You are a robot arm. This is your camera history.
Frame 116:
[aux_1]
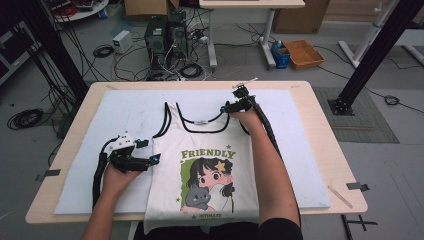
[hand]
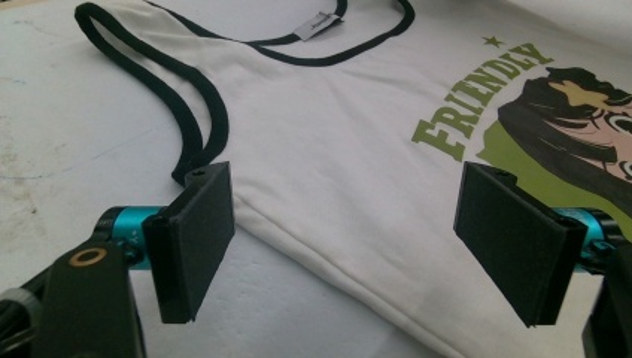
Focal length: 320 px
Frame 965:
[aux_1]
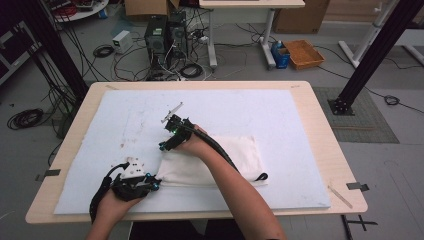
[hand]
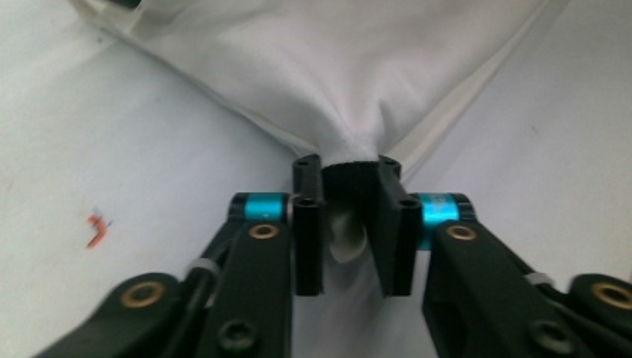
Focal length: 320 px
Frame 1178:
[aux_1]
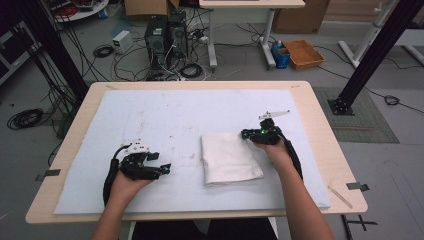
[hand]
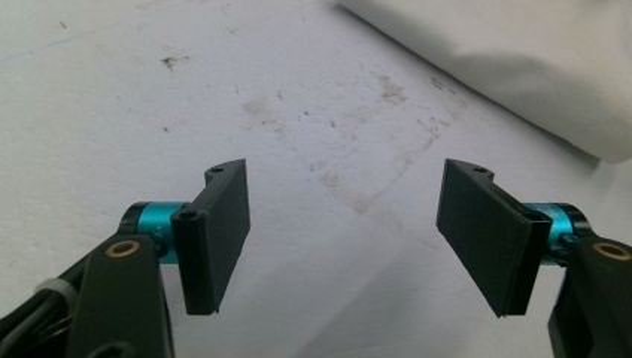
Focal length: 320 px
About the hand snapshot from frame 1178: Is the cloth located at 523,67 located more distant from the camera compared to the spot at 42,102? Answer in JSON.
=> {"estimate": true}
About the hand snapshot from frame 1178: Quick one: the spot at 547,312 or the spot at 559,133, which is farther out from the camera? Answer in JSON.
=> {"estimate": "spot at 559,133"}
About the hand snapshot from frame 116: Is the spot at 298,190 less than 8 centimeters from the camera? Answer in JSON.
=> {"estimate": false}
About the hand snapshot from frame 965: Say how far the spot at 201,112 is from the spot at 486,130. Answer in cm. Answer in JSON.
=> {"estimate_cm": 11.4}
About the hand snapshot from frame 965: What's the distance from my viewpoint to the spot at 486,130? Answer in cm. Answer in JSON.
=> {"estimate_cm": 12.8}
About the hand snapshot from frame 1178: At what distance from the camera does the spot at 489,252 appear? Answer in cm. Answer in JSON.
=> {"estimate_cm": 7.9}
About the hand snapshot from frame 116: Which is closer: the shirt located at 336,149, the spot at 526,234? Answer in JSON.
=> {"estimate": "spot at 526,234"}
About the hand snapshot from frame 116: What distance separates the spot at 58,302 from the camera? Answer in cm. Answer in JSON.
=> {"estimate_cm": 5.0}
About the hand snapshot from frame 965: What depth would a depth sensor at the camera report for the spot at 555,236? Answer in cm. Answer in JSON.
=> {"estimate_cm": 10.9}
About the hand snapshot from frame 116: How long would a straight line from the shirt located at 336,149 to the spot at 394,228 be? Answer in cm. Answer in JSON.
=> {"estimate_cm": 5.4}
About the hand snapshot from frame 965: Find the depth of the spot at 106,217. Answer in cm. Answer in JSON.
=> {"estimate_cm": 11.0}
